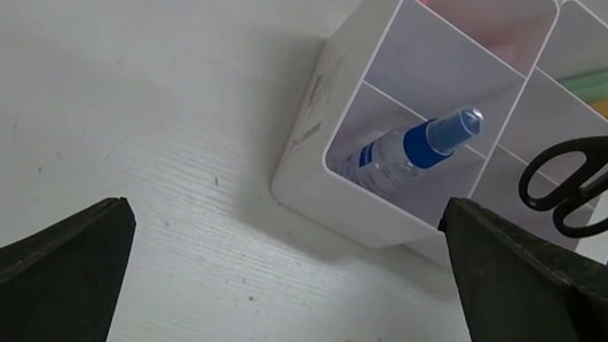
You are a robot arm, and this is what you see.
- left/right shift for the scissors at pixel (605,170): right: 17.5cm
